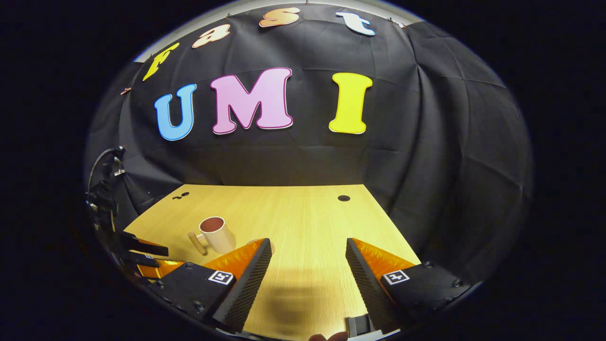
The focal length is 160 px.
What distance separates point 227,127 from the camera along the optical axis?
0.584 metres

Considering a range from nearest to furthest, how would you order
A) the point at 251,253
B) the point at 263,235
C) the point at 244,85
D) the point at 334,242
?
1. the point at 251,253
2. the point at 334,242
3. the point at 263,235
4. the point at 244,85

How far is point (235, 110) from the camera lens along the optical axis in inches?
21.57

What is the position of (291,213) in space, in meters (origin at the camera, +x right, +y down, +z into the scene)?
(-0.042, 0.154, 0.510)

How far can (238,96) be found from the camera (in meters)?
0.516

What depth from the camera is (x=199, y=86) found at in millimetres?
463

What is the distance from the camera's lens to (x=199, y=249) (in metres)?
0.280

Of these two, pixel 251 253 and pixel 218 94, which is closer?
pixel 251 253

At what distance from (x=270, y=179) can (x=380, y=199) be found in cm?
59.0

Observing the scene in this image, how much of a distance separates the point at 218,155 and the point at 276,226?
0.491 m

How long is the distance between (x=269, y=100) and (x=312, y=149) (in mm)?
301

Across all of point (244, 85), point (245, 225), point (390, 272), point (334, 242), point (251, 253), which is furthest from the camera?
point (244, 85)

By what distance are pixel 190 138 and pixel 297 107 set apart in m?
0.564

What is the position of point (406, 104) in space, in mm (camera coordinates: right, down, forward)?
(477, -368, 512)

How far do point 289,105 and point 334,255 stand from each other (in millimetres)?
600

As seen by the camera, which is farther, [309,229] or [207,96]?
[207,96]

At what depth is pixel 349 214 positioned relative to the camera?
476 millimetres

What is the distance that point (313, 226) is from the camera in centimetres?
43.7

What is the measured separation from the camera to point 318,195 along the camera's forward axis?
635 millimetres

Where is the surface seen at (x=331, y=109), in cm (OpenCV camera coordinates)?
(11.3, -30.0, 56.0)

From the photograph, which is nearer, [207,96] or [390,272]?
[390,272]

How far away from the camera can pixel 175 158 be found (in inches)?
25.49

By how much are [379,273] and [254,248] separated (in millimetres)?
107
